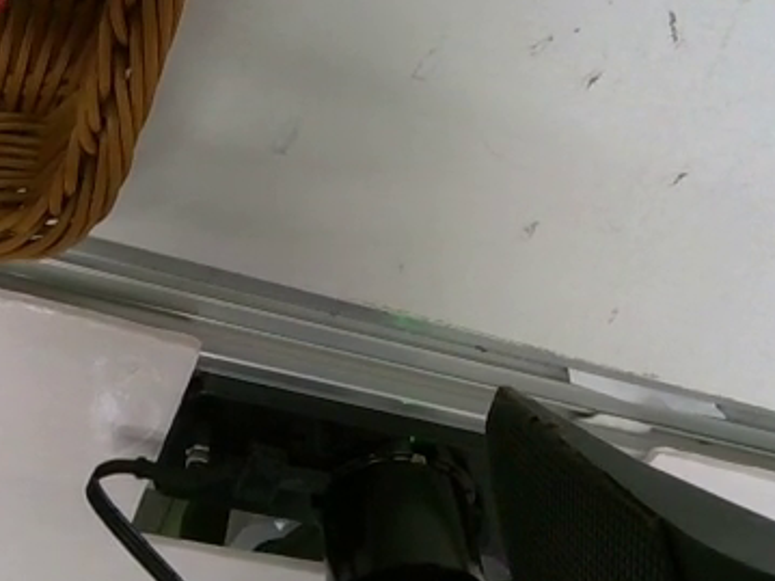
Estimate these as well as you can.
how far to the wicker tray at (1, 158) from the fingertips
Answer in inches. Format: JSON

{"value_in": 4.8}

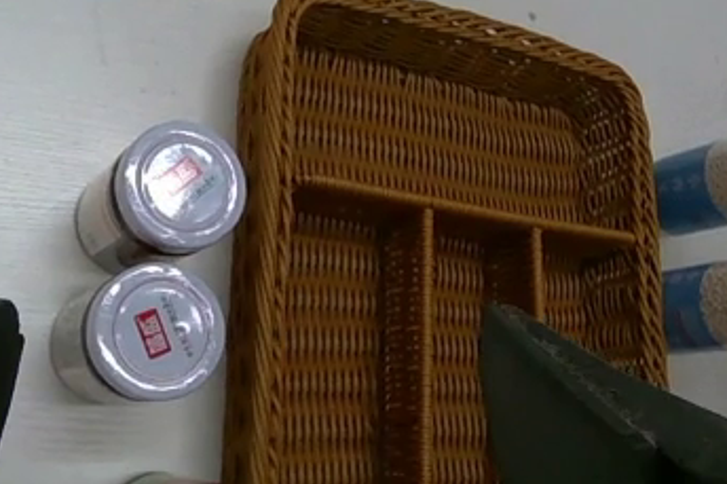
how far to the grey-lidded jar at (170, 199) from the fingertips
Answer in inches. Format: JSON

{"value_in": 9.3}

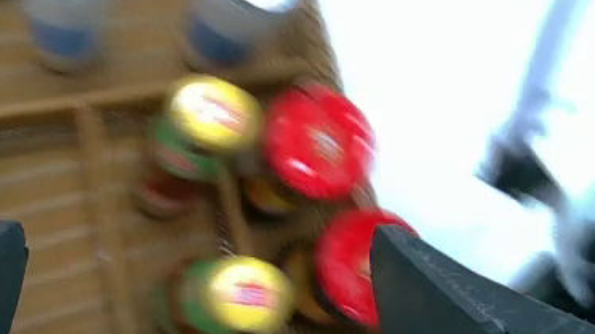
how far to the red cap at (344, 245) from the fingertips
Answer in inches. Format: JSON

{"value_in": 9.0}

